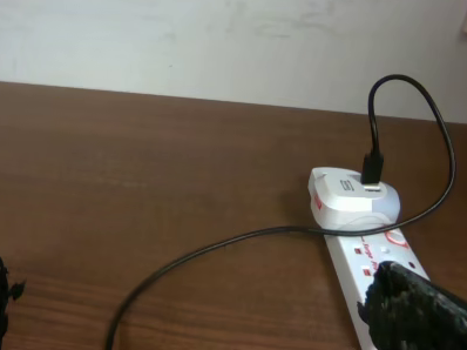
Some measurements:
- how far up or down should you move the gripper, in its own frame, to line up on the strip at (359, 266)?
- Down: 14.5 centimeters.
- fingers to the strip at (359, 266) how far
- 25.1 centimeters.
